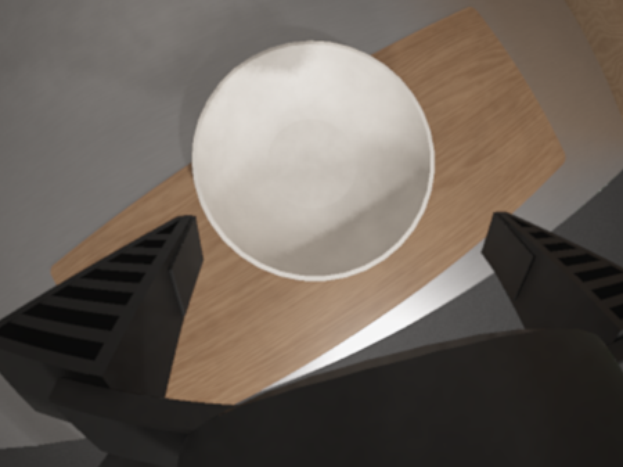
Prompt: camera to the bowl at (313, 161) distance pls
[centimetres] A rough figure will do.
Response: 28 centimetres

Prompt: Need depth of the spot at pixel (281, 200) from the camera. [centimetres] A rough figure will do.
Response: 28 centimetres

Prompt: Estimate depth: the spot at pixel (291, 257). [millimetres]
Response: 253 millimetres

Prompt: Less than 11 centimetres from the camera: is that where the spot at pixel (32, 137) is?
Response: No

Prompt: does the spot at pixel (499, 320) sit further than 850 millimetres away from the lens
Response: Yes

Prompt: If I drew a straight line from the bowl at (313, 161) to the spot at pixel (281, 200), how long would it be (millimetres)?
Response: 42 millimetres

